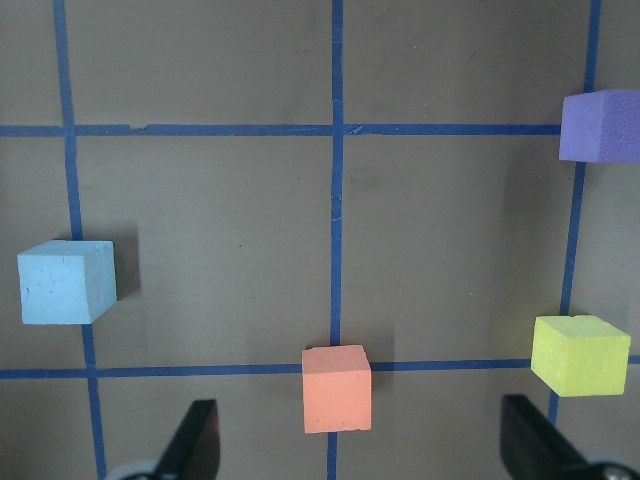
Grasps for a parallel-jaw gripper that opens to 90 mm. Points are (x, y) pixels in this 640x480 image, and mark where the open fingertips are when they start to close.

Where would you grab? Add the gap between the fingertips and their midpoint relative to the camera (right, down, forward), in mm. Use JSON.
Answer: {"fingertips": [[292, 387], [377, 383]], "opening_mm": 83, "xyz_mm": [12, 141, 451]}

